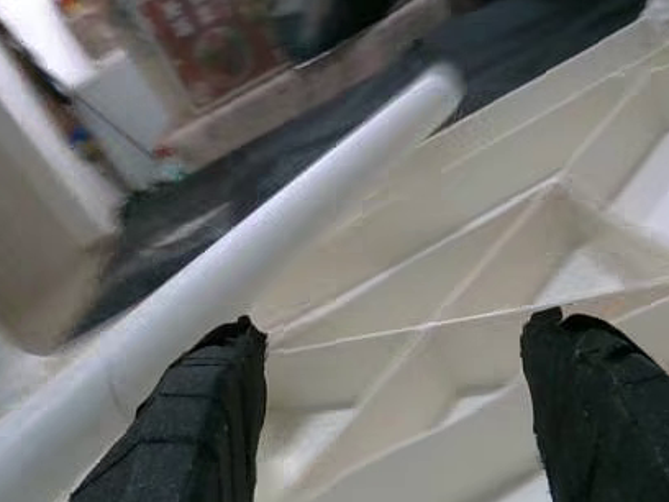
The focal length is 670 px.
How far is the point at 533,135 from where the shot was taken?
0.359m

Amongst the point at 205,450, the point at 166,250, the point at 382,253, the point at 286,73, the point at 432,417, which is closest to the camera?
the point at 205,450

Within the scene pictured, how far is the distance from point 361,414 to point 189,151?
0.894m

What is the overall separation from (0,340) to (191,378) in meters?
0.364

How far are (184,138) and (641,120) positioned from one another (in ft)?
2.736

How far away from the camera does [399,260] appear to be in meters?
0.358

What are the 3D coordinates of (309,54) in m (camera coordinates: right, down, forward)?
(-0.039, -0.302, 1.035)

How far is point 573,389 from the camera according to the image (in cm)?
8.5

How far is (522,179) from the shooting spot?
1.160 feet

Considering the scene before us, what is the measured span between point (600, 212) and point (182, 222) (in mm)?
448

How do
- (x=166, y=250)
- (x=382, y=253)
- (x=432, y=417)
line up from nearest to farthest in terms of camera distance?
(x=432, y=417), (x=382, y=253), (x=166, y=250)

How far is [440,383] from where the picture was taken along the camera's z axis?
0.780 feet

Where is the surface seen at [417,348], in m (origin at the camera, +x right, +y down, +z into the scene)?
(0.031, 0.036, 0.243)

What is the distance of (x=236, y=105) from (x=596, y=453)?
102.2 cm

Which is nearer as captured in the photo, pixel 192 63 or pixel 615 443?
pixel 615 443

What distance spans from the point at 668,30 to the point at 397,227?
18.5 centimetres

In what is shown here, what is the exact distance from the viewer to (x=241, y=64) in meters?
1.057

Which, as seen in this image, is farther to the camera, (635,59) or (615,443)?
(635,59)

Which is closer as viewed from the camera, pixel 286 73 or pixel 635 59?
pixel 635 59

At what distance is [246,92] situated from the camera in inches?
41.79

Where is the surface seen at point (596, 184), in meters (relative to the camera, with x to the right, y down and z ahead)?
(0.119, -0.030, 0.302)

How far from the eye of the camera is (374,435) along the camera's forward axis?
0.753 feet

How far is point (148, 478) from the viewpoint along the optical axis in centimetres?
6.7
